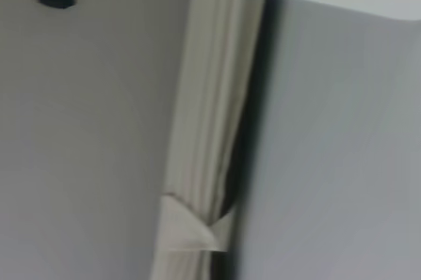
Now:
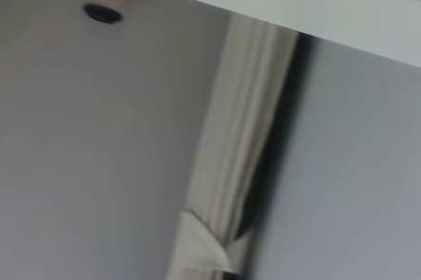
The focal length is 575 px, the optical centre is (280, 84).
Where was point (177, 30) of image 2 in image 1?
[136, 10]
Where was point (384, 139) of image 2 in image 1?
[366, 99]
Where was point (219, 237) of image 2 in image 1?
[203, 217]
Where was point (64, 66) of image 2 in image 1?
[20, 58]
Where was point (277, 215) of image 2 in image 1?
[260, 189]
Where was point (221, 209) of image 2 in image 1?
[202, 188]
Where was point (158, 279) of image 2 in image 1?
[144, 267]
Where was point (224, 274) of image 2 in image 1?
[212, 254]
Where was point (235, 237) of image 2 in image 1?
[220, 215]
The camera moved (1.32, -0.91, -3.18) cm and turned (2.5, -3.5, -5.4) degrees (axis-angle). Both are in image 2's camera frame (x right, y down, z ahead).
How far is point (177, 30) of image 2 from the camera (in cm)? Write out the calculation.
In image 1: (136, 10)
Lens distortion: small
Without the rotation = (136, 10) rotated by (-2.5, 3.5, 5.4) degrees = (180, 25)
Parallax in y = 25 − 30 = -5 px, too small to triangulate
Estimated depth ≈ 133.6 cm
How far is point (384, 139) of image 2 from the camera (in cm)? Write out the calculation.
In image 1: (366, 99)
Lens distortion: small
Without the rotation = (366, 99) rotated by (-2.5, 3.5, 5.4) degrees = (399, 134)
Parallax in x = 399 − 384 = 15 px
Pixels from centre = 399 − 280 = 119 px
Depth = (focal length × move right − pixels from centre × move ahead) ÷ parallax = (575 × 1.32 − 119 × (-3.18)) ÷ 15 = (759 − (-378.42)) ÷ 15 = 1137.42 ÷ 15 = 75.8 cm
